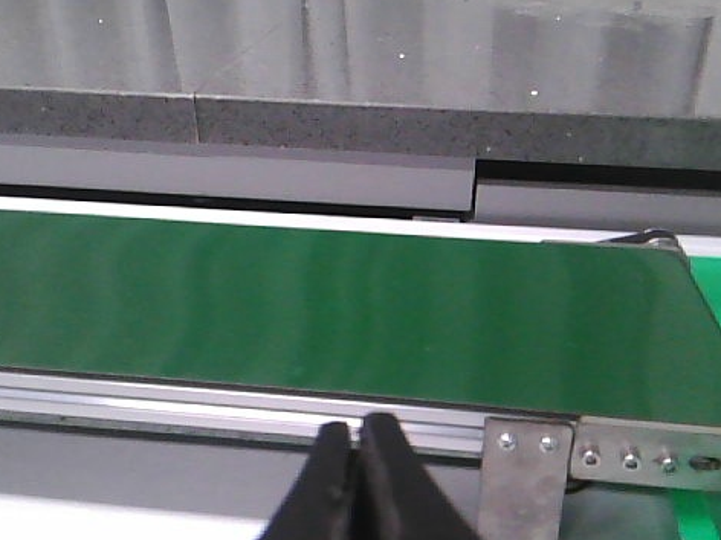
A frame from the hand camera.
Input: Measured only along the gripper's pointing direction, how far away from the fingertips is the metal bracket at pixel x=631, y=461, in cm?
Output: 14.9 cm more.
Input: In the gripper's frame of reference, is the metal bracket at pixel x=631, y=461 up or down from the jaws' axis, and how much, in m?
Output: Shift 0.100 m down.
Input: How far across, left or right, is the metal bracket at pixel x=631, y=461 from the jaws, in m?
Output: It's 0.103 m right.
